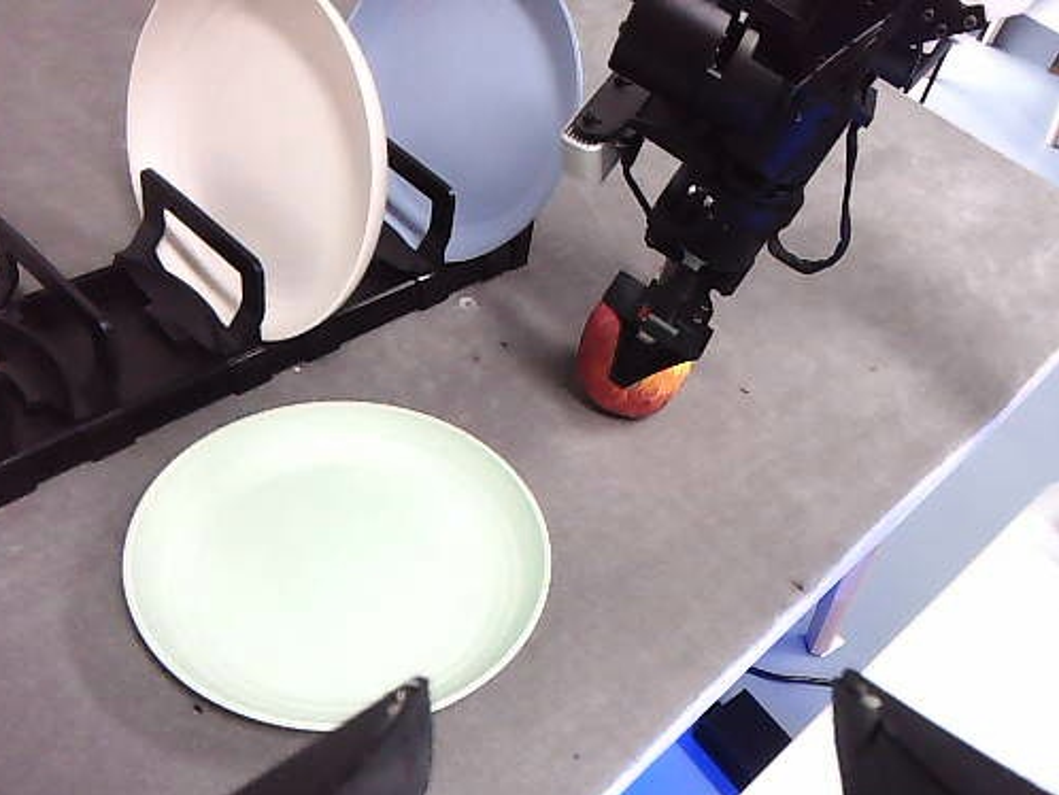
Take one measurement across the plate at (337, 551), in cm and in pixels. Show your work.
Physical span: about 19.8 cm
Edge pixels: (129, 602), (542, 522)
Apparent span = sqrt((542 - 129)^2 + (602 - 522)^2) = 421 px
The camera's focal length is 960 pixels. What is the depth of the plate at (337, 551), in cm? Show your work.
Depth = focal length * physical span / apparent span = 960 * 19.8 / 421 = 45.1 cm
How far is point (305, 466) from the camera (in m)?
0.523
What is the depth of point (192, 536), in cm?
48.2
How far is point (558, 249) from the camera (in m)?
0.708
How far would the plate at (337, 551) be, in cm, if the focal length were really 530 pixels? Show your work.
Depth = focal length * physical span / apparent span = 530 * 19.8 / 421 = 24.9 cm
